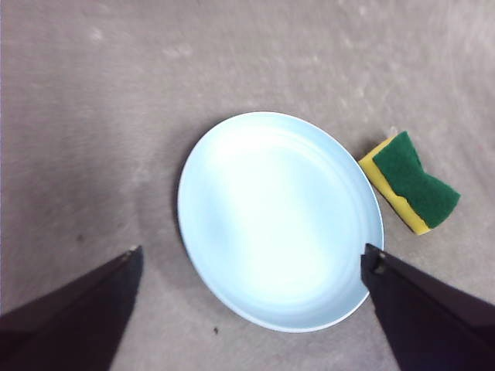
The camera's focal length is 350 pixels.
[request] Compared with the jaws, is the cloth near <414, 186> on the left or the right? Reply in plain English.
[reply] The lateral correction needed for the cloth near <414, 186> is to the right.
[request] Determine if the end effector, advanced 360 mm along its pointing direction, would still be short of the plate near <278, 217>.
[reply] No
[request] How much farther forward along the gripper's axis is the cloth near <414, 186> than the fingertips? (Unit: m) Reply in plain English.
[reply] The forward distance from the fingertips along the gripper's pointing direction to the cloth near <414, 186> is 0.240 m.
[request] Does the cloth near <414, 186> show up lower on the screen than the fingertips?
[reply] No.
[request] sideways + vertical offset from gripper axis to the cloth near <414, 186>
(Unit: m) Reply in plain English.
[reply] Aligning the claw with the cloth near <414, 186> in the end effector's frame takes 0.172 m right and 0.061 m down.
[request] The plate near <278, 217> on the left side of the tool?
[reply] No
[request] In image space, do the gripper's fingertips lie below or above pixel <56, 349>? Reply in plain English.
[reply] The gripper's fingertips appear above pixel <56, 349> in the image.
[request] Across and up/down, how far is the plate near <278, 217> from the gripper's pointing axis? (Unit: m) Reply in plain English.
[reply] Aligning the claw with the plate near <278, 217> in the gripper's frame takes 0.024 m right and 0.071 m down.
